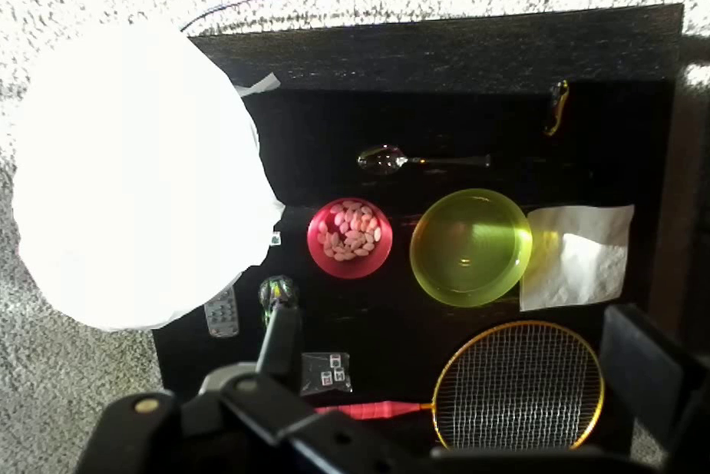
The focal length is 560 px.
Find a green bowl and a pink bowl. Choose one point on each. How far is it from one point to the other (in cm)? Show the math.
Green bowl: pixel (466, 249), depth ≈ 85.7 cm
Pink bowl: pixel (346, 273), depth ≈ 84.4 cm
Offset in the image plane ≈ 18.6 cm
Depth offset = 85.7 - 84.4 = 1.3 cm
Total distance = √(offset in the image plane² + depth offset²) = √(18.6² + 1.3²) = 18.6 cm
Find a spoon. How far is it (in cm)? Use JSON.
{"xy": [424, 160], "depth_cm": 81.5}
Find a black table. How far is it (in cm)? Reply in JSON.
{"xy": [374, 314], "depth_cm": 89.2}
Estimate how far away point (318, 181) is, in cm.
81.8
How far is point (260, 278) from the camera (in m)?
0.849
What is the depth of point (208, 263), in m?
0.512
